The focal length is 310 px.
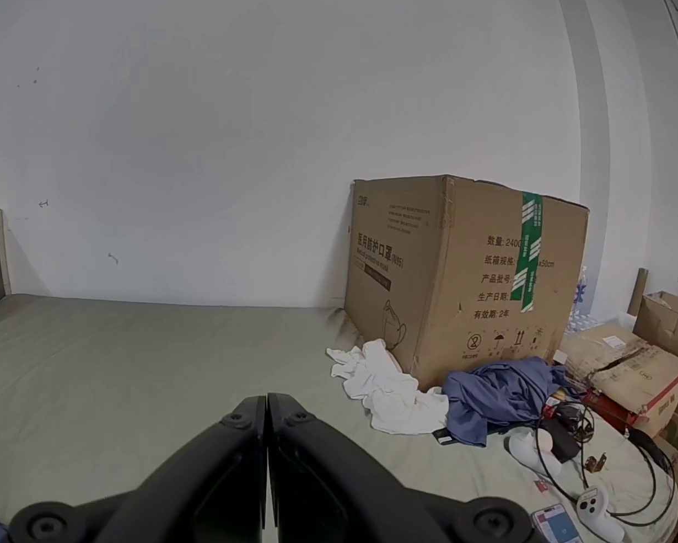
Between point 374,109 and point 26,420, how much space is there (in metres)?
1.398

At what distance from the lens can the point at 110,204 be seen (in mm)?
934

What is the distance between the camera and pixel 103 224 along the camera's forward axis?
0.943 m

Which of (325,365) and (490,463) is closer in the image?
(490,463)

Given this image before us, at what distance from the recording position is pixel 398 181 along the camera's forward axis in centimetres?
79.3

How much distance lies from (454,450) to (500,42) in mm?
1652

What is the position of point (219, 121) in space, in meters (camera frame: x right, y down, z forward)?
(-0.406, -0.538, 0.974)

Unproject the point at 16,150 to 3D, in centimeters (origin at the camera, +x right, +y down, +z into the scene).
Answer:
(-130.2, -51.0, 73.9)

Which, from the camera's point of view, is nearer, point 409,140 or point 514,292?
point 514,292

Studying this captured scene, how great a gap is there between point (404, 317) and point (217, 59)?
1066mm

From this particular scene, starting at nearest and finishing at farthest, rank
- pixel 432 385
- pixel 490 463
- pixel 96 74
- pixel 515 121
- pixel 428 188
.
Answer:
pixel 490 463 → pixel 428 188 → pixel 432 385 → pixel 96 74 → pixel 515 121

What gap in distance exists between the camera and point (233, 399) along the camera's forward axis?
60.6 cm

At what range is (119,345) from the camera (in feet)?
2.303

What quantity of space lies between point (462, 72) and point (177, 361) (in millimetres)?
1522

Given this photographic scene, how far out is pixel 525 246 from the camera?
67.0 centimetres

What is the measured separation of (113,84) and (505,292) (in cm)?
143.0

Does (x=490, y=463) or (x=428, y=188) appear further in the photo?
(x=428, y=188)

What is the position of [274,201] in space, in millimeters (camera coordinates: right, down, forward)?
(-228, -256, 1099)

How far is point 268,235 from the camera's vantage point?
1125mm

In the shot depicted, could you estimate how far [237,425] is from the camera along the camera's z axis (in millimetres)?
79

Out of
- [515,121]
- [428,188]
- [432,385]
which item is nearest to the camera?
[428,188]

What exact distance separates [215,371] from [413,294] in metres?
0.505

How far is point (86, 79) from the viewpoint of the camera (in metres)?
0.774
